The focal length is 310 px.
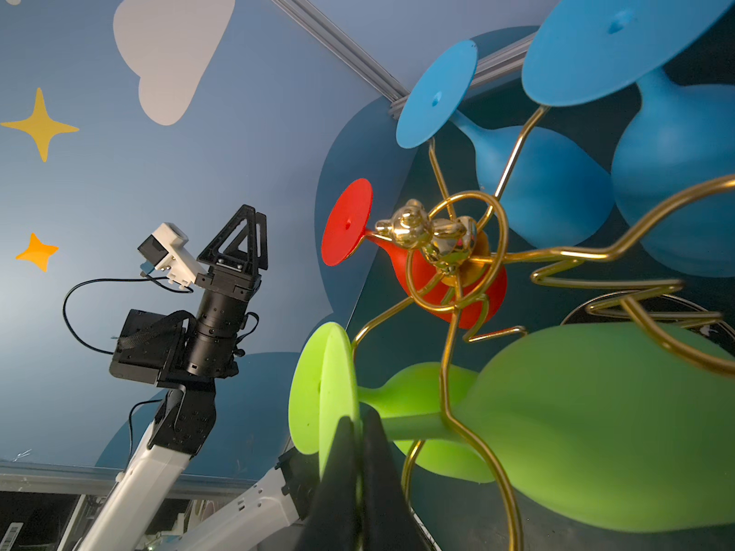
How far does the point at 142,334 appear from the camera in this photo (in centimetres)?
33.5

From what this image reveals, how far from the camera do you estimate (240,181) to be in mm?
670

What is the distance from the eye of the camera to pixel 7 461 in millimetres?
579

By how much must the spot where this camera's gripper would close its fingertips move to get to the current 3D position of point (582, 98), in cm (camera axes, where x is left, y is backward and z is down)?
(-9.2, -2.7, -11.1)

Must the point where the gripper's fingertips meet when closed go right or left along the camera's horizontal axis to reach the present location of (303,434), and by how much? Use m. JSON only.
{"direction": "left", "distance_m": 0.035}

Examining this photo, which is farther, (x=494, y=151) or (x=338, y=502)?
(x=494, y=151)

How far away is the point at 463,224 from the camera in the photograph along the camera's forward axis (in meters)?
0.163

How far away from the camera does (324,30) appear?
2.143 ft

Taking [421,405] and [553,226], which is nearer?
[421,405]

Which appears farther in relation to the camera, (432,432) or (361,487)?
(432,432)

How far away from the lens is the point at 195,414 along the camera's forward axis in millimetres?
387

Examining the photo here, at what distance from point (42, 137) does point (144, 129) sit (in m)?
0.155

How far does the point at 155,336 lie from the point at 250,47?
0.590 meters

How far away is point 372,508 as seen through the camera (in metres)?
0.065

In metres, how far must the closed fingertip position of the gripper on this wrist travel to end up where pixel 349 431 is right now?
0.013

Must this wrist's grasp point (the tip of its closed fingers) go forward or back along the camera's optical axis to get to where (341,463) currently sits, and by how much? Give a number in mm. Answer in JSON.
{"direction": "back", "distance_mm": 22}

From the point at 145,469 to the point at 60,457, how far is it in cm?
44.3

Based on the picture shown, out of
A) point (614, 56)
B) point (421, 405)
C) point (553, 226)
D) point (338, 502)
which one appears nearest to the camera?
point (338, 502)

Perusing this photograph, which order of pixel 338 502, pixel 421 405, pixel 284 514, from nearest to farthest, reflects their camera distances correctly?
pixel 338 502
pixel 421 405
pixel 284 514

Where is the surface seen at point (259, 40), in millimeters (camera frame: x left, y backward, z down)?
(234, -627, -476)

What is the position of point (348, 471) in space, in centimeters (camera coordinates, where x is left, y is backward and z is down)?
(0.5, -7.3, 4.1)

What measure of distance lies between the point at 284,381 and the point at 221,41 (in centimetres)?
74.9

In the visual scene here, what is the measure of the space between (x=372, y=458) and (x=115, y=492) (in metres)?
0.471

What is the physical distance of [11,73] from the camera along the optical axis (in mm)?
465

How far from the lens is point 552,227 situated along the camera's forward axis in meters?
0.264

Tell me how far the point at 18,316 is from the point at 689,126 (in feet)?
2.910

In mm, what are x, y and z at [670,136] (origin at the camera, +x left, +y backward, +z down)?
(-143, -150, -62)
